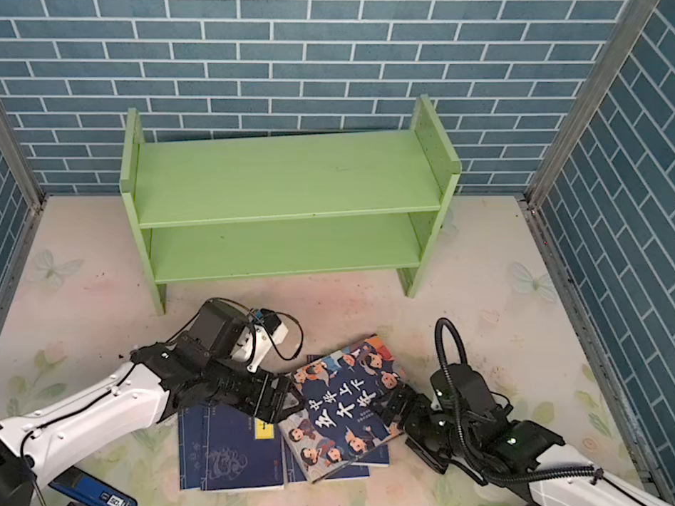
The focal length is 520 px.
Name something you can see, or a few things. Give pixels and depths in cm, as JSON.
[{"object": "green two-tier shelf", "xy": [214, 209], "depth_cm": 82.9}]
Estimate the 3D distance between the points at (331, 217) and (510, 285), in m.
0.508
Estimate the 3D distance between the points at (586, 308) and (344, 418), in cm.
61.5
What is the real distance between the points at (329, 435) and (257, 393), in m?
0.191
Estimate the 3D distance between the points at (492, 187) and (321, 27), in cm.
60.6
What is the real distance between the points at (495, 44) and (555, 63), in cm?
14.2
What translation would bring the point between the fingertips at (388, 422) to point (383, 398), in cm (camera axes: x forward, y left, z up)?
-3.7, 1.8, 5.1
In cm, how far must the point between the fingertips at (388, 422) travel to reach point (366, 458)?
7.2
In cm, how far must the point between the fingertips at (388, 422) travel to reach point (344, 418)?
7.5
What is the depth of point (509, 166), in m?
1.227
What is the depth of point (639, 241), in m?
0.938
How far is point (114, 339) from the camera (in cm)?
100.6
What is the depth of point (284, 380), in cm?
73.5
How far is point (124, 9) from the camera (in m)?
0.943
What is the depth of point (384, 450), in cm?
84.6
